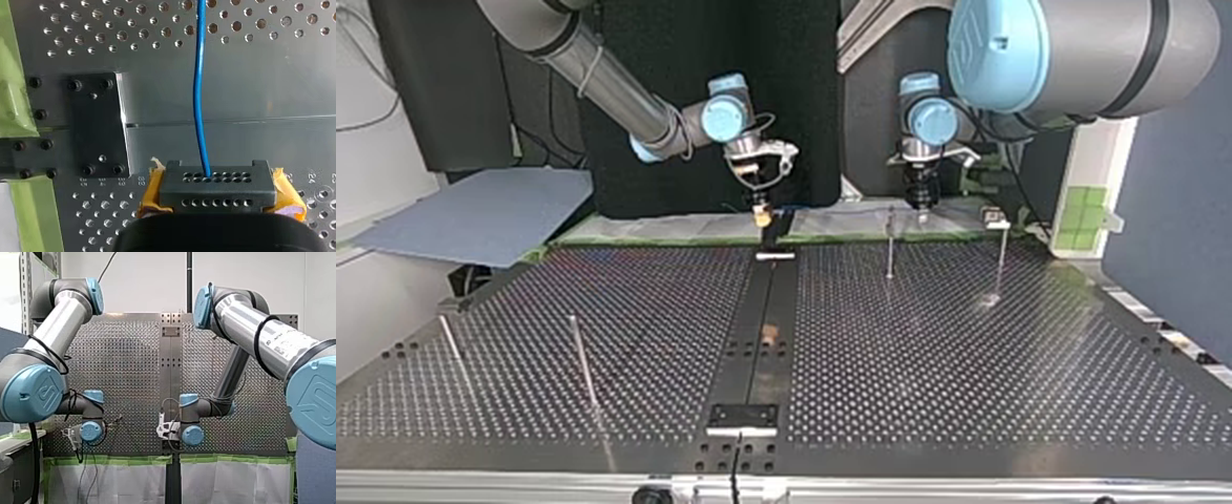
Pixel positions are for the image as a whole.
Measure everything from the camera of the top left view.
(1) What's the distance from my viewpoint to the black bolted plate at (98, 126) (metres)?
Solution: 0.296
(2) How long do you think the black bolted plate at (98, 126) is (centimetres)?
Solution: 9.8
